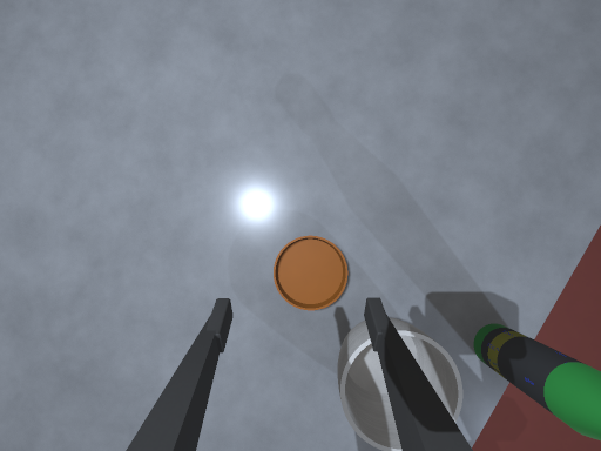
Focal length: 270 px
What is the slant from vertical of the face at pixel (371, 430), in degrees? 2
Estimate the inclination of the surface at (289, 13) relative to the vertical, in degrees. 90
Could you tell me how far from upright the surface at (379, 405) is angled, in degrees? 13
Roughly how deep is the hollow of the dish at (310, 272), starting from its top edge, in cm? 1.2
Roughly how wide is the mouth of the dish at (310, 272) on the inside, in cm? 8.8
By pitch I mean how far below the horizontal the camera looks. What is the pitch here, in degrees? 88
